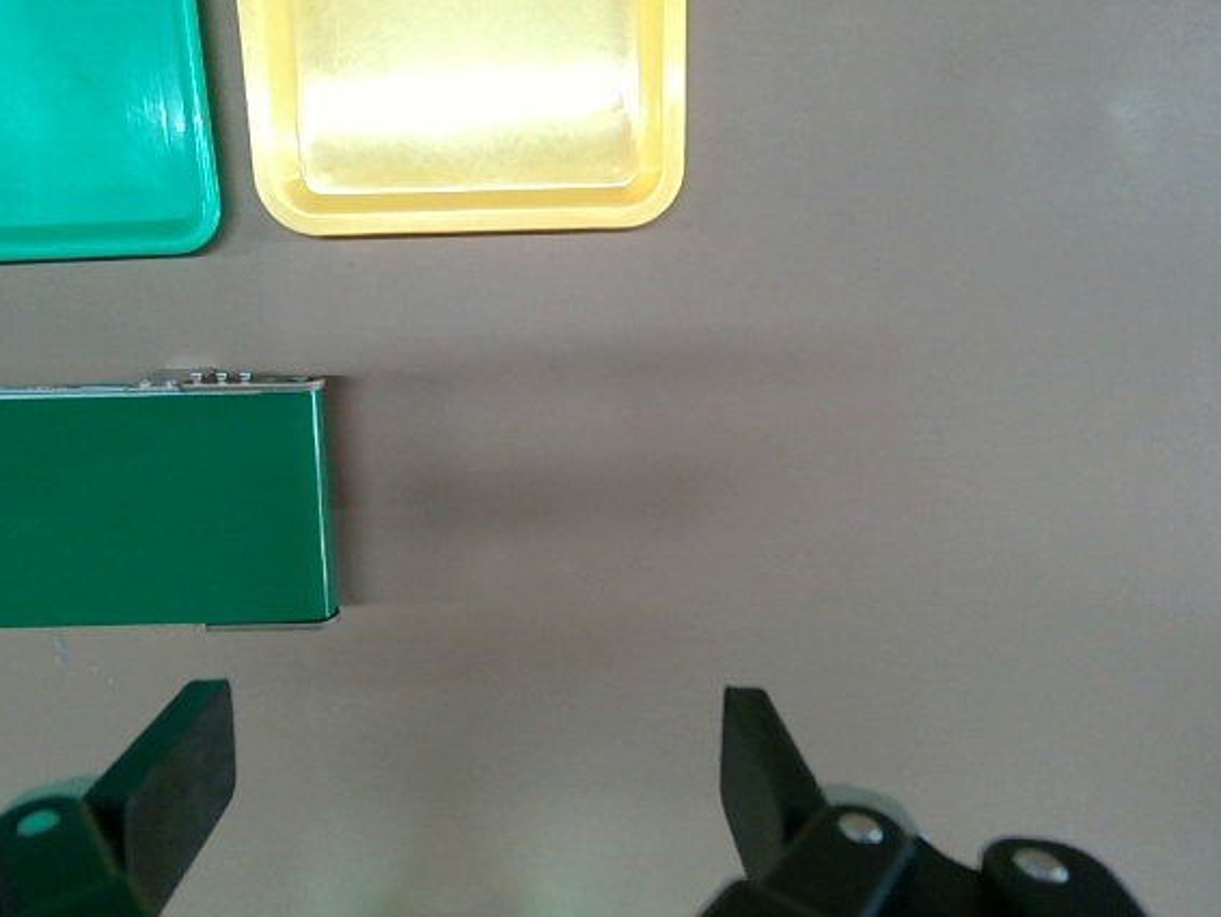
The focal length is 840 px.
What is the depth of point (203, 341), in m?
0.554
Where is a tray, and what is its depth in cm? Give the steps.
Position in the image: (464, 48)
Endpoints: (244, 58), (682, 58)
Size in pixels = 682 - 244 = 438 px
True size: about 26.3 cm
Depth = focal length * true size / size in pixels = 840 * 26.3 / 438 = 50.4 cm
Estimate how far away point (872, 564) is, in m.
0.609
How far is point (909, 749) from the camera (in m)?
0.645
